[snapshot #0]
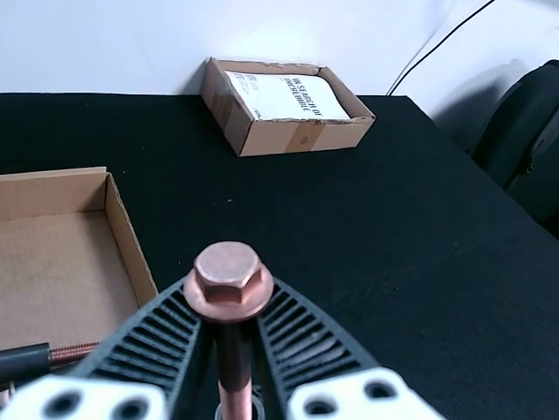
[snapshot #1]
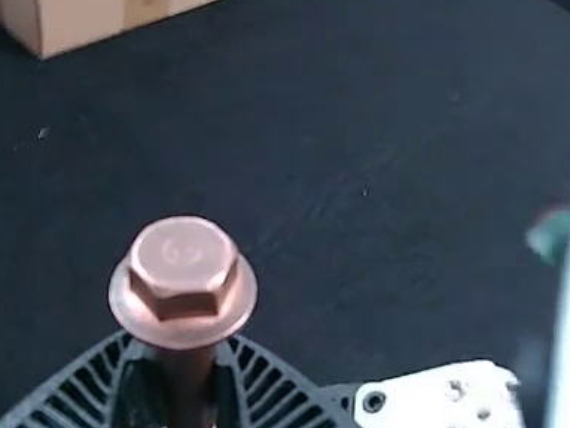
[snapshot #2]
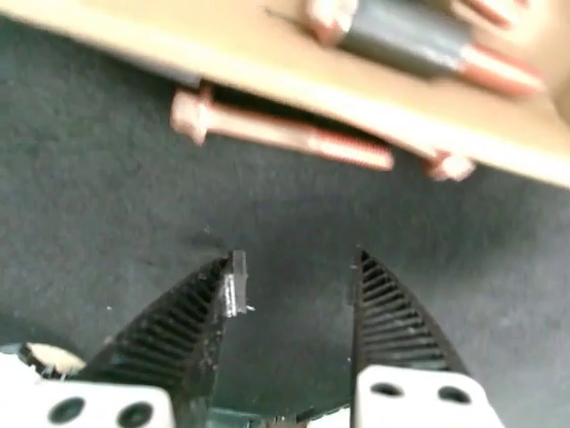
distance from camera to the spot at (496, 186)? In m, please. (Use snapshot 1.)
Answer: 0.445 m
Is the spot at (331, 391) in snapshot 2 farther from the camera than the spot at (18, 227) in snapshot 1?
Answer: no
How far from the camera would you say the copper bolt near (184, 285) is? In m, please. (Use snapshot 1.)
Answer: 0.096 m
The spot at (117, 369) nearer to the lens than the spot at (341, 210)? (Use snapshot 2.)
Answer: yes
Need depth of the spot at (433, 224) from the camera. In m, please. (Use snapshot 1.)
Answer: 0.411 m
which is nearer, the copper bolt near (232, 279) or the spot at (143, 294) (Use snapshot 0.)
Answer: the copper bolt near (232, 279)
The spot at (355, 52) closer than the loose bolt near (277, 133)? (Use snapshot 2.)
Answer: yes
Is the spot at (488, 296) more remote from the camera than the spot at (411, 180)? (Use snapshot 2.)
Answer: yes
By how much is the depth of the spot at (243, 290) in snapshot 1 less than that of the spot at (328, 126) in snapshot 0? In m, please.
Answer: 0.482 m
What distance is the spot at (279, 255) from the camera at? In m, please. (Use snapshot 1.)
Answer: 0.372 m
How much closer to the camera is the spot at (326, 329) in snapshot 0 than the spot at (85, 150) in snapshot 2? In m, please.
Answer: 0.064 m
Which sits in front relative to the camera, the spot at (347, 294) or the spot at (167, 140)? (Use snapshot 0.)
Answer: the spot at (347, 294)
